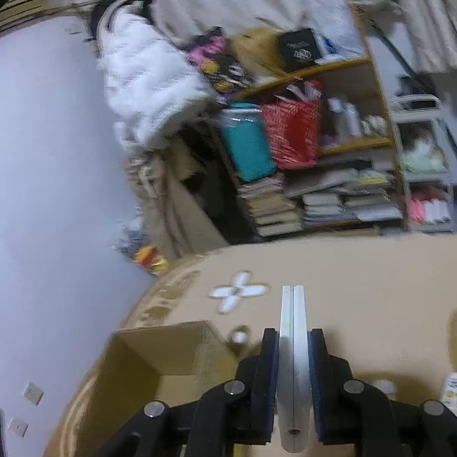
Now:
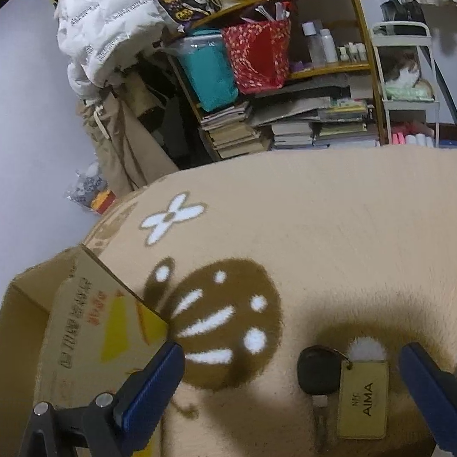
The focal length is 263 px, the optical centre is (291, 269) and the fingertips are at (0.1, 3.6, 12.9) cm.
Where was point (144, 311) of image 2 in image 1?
[236, 363]
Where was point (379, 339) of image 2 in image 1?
[392, 381]
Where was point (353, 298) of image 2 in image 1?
[373, 353]
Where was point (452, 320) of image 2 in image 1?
[437, 367]
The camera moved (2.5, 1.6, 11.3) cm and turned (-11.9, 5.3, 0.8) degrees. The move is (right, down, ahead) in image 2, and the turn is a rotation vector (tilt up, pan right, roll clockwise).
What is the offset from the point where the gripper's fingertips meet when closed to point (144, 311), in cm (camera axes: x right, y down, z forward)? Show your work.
In image 1: (236, 363)
Lens distortion: too large to triangulate
Estimated depth ~ 17.8 cm
Right of the camera ~ -11.3 cm
Down from the camera ~ 3.2 cm
Offset = (right, down, depth) - fingertips = (-11.3, 3.2, 17.8) - (0.1, 3.6, 12.9) = (-11.4, -0.4, 4.9) cm
Is that point where the fingertips would close? no
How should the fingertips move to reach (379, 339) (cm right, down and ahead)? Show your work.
In image 1: (392, 381)
Lens distortion: too large to triangulate
Estimated depth ~ 15.8 cm
Right of the camera ~ 5.6 cm
Down from the camera ~ 4.5 cm
Offset = (right, down, depth) - fingertips = (5.6, 4.5, 15.8) - (0.1, 3.6, 12.9) = (5.5, 0.9, 2.9) cm
Is that point where the fingertips would close? no
